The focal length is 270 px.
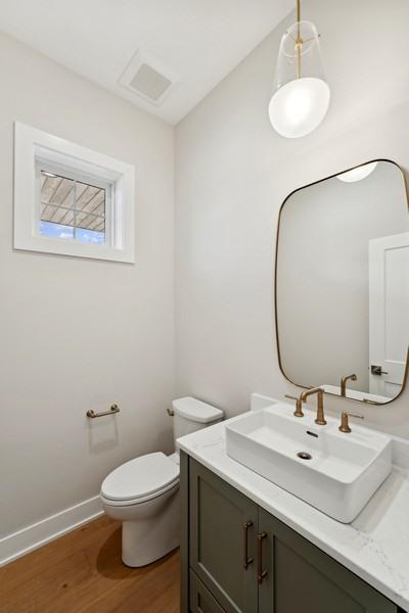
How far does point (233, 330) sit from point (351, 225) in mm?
856

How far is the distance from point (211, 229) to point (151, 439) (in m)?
1.65

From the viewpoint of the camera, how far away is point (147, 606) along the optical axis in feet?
4.07

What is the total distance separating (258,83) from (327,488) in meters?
1.97

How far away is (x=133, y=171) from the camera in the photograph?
1.97 meters

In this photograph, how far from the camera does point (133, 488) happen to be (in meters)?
1.39

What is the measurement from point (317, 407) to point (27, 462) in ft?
5.31

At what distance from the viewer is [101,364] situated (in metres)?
1.82

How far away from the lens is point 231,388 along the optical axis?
1.68 metres

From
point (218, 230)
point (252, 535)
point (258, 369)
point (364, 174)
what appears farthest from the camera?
point (218, 230)

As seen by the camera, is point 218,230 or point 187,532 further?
point 218,230

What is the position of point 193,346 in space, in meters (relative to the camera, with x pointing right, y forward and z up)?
(-0.08, 2.01, -0.31)

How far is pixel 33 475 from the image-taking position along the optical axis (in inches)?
60.9

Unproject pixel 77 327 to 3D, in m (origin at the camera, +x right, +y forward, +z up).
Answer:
(-0.82, 1.72, -0.14)

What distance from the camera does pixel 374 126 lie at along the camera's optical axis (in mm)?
1065

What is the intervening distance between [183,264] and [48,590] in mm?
2003

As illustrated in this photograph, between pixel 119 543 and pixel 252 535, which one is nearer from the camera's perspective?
pixel 252 535

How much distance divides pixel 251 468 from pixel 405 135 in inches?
53.2

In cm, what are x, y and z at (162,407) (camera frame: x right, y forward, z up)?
(-34, 214, -81)

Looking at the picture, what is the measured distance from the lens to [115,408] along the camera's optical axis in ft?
6.06

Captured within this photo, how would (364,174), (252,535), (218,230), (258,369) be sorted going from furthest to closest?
(218,230), (258,369), (364,174), (252,535)

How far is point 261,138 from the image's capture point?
59.7 inches
